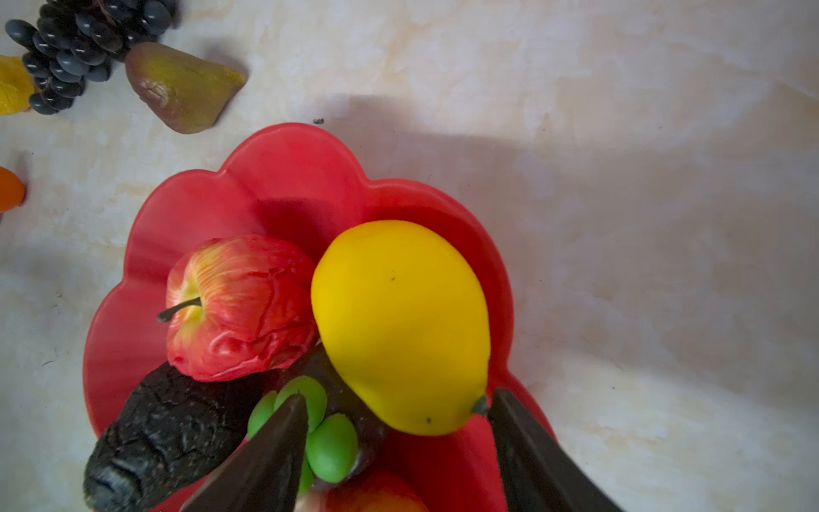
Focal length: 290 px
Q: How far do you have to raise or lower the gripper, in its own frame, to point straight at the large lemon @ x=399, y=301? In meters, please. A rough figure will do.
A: 0.03 meters up
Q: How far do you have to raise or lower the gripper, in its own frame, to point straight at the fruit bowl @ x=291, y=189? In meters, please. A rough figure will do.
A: 0.04 meters up
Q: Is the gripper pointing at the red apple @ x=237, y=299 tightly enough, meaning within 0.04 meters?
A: nope
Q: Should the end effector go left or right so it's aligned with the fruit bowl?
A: left
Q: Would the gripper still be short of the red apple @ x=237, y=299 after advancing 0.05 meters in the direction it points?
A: nope
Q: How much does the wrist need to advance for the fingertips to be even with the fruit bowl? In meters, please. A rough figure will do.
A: 0.09 meters
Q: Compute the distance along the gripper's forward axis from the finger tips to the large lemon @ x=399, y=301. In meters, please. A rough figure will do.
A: 0.01 meters
